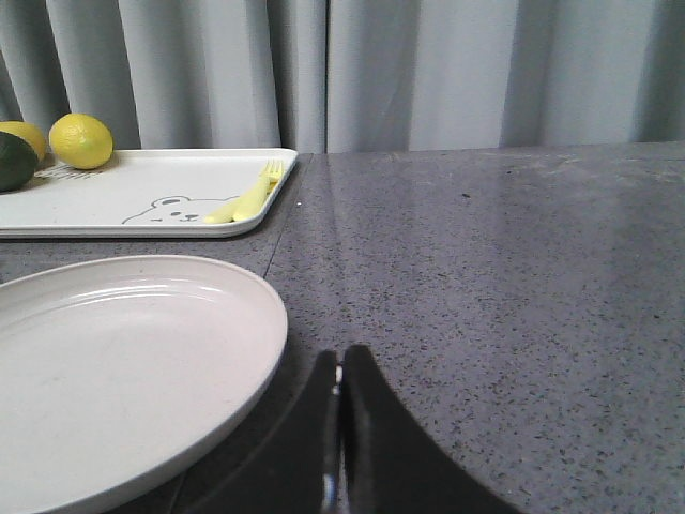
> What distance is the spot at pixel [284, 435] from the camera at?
7.9 centimeters
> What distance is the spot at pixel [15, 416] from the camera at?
24.8 centimeters
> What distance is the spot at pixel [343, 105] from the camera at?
68.3 centimeters
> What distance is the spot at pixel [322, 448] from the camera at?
7.6 centimeters
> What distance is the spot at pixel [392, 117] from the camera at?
71.3 centimeters
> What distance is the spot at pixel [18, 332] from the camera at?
30.7 centimeters
